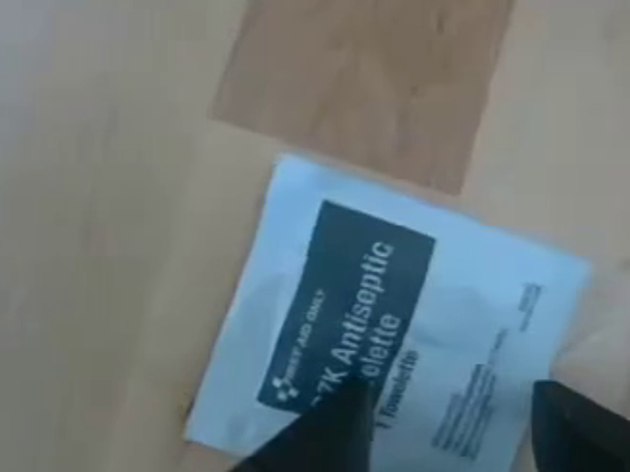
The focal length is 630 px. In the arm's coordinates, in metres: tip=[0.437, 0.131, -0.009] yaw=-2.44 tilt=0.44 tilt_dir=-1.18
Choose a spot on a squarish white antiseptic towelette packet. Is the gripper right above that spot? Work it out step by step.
Squarish white antiseptic towelette packet: at (388, 349)
Going straight down, the gripper lands at: (453, 403)
Offset right in the picture ≈ -0.012 m
Offset up in the picture ≈ 0.009 m
Picture right, in the arm's axes = (cos(yaw), sin(yaw)) = (cos(-2.44), sin(-2.44)) = (-0.764, -0.645)
Picture up, in the arm's axes = (-sin(yaw), cos(yaw)) = (0.645, -0.764)
Move = offset right * picture right + offset up * picture up = -0.012 * (-0.764, -0.645) + 0.009 * (0.645, -0.764) = (0.015, 0.001) m
New position = tip + move = (0.437, 0.131) + (0.015, 0.001) = (0.452, 0.132) m
Distance to move = sqrt(0.015^2 + 0.001^2) = 0.015 m
Lined up (within 0.02 m)? 0.015 < 0.02, so yes
